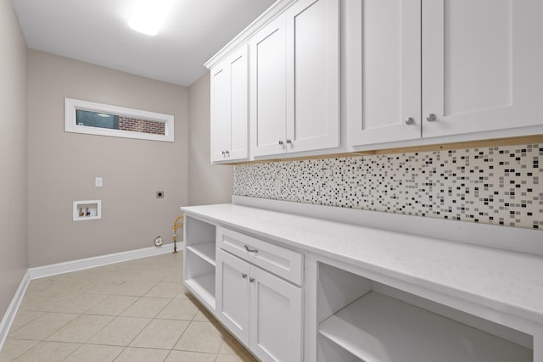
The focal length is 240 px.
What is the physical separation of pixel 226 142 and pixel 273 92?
754mm

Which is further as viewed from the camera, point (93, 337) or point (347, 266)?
point (93, 337)

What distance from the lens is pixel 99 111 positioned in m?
3.25

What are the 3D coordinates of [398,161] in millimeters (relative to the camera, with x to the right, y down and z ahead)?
(742, -114, 1376)

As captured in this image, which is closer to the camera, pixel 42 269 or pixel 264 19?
pixel 264 19

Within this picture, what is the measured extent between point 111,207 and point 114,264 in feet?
2.60

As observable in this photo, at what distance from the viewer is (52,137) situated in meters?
2.93

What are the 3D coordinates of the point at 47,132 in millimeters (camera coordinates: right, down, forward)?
(-2761, -597, 2906)

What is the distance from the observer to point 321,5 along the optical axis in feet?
4.52

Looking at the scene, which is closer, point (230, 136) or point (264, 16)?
point (264, 16)

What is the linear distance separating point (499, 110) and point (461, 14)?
40 centimetres

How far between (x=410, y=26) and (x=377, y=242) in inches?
38.2

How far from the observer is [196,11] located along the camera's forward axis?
7.09 feet

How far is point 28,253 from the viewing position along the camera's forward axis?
280 centimetres

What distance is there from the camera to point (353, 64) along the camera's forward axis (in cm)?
124

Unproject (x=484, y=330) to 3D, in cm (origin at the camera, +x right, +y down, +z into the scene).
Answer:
(93, 65, 102)

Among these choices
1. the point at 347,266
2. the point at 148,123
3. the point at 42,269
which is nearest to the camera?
the point at 347,266

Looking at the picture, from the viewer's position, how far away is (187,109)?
402 centimetres

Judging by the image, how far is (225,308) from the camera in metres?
1.70

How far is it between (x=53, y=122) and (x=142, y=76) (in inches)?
51.4

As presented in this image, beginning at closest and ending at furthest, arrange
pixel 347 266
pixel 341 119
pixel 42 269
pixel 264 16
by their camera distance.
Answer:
pixel 347 266 < pixel 341 119 < pixel 264 16 < pixel 42 269

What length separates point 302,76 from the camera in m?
1.51

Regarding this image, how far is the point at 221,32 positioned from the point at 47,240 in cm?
326
